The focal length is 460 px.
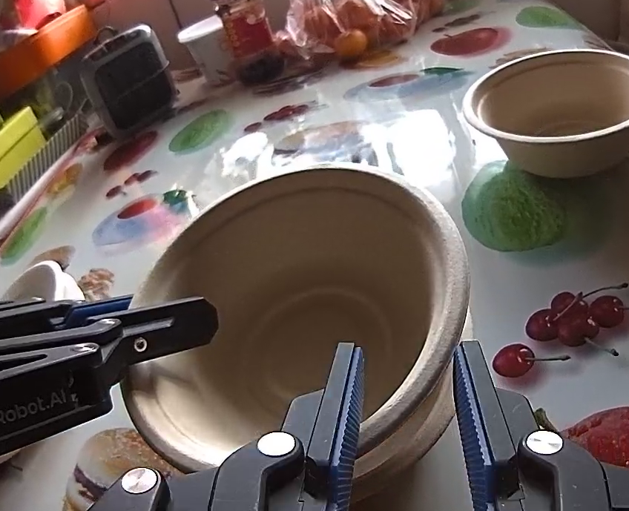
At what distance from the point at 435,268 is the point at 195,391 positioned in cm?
10.2

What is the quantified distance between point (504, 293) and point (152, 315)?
162 mm

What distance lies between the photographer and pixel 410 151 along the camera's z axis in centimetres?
33.2

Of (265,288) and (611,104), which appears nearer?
(265,288)

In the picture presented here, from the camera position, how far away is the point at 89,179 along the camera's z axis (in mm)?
534

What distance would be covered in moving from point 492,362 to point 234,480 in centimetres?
14.9

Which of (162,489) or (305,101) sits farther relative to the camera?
(305,101)

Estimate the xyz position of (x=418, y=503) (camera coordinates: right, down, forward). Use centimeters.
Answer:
(3.6, 9.7, 15.5)

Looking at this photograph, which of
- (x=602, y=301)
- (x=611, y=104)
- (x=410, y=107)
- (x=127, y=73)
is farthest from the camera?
(x=127, y=73)

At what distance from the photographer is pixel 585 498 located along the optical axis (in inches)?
2.20

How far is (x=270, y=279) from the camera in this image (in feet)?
0.67

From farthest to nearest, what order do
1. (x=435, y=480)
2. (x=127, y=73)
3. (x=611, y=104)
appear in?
(x=127, y=73)
(x=611, y=104)
(x=435, y=480)

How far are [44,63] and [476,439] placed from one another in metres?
0.91

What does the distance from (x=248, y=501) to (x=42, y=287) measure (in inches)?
13.31

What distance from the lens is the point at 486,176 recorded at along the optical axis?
28.1 cm

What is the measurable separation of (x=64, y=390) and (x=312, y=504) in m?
0.06

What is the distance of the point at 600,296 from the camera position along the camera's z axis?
186 millimetres

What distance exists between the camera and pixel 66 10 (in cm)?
77.1

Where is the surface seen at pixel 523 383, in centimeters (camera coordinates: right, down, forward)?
(8.7, 5.6, 17.5)

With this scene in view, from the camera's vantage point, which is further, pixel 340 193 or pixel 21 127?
pixel 21 127

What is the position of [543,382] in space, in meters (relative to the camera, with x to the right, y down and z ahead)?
(0.095, 0.056, 0.172)

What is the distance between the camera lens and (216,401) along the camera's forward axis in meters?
0.17

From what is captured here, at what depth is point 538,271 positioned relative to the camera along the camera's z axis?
0.700 ft
